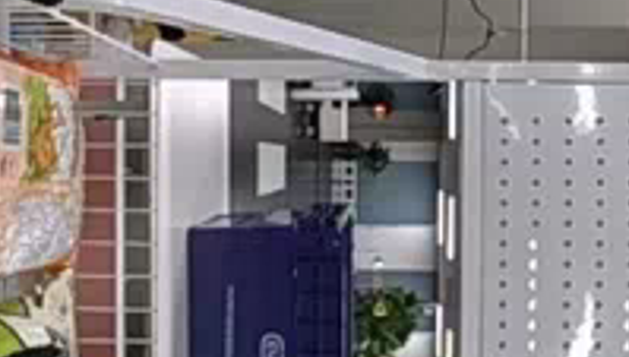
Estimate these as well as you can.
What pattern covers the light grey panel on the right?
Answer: Rows of small holes
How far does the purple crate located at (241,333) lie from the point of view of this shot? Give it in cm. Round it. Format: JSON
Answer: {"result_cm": 142}
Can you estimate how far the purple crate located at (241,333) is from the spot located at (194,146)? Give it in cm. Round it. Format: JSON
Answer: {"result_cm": 41}
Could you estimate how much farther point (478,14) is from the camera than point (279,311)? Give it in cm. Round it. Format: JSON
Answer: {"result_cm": 75}
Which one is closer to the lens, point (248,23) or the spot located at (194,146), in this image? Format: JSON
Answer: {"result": "point (248,23)"}
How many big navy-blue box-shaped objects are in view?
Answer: Just one
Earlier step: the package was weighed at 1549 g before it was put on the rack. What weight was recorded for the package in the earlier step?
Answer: The package was recorded at 1549 g.
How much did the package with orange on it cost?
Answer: The photo doesn't show what the package cost, so I can't tell.
